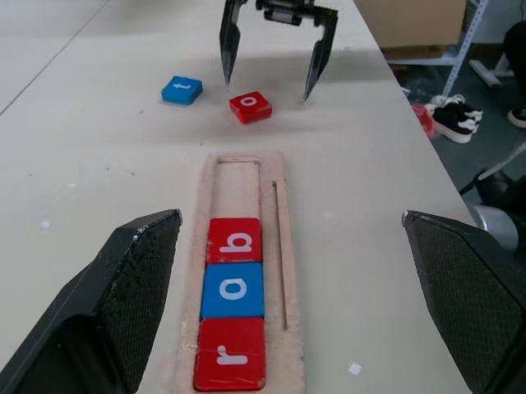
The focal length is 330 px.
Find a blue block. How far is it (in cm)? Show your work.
Location: (233, 295)
Edge pixels: (204, 291), (263, 289)
Size in pixels = sqrt((263 - 204)^2 + (291 - 289)^2) = 59 px
Real size: about 3.1 cm
Depth = focal length * real size / size in pixels = 330 * 3.1 / 59 = 17.3 cm
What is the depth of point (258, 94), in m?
0.290
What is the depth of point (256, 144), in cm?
26.1
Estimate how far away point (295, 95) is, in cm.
31.1
